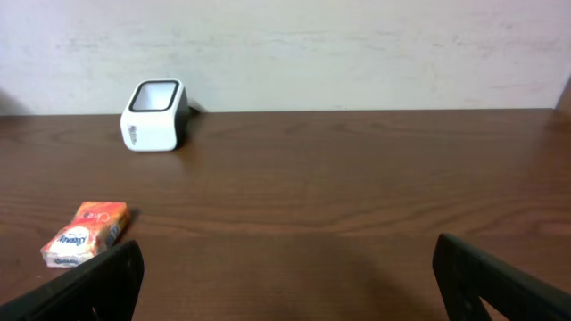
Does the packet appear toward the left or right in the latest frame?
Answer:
Left.
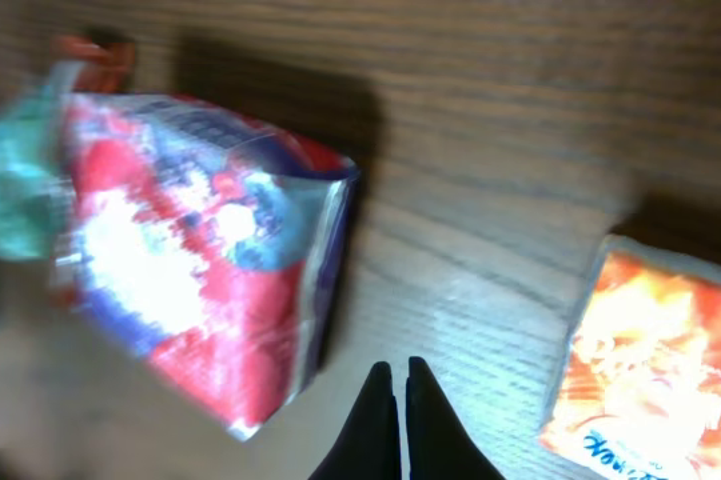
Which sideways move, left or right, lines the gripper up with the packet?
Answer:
Right.
